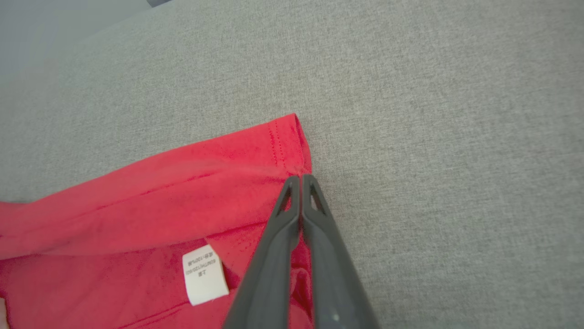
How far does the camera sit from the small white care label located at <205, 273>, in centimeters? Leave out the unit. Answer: 13.5
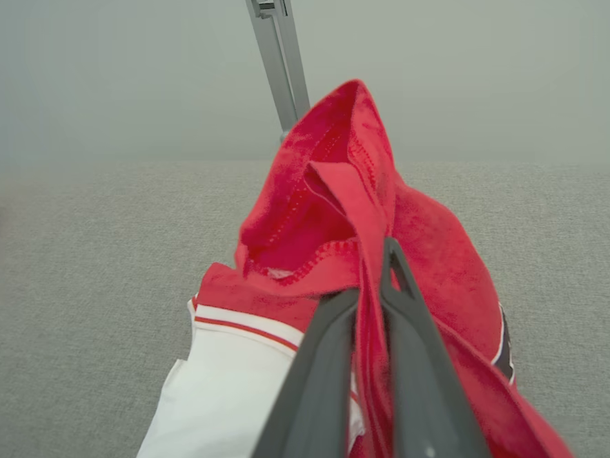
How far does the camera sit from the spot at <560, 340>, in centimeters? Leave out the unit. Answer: 22.7
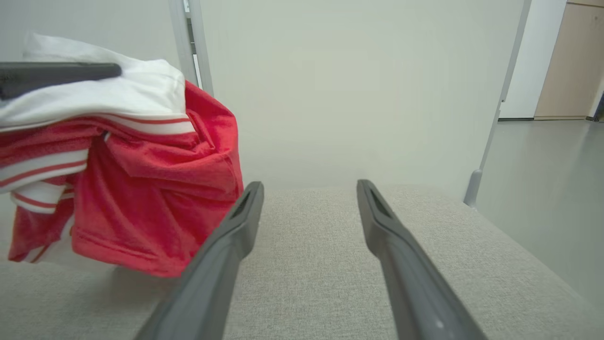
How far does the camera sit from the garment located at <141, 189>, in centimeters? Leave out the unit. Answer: 19.8
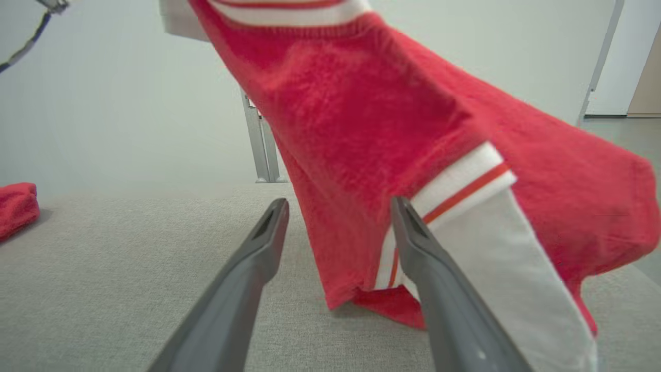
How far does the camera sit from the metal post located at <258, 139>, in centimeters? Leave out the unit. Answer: 79.5
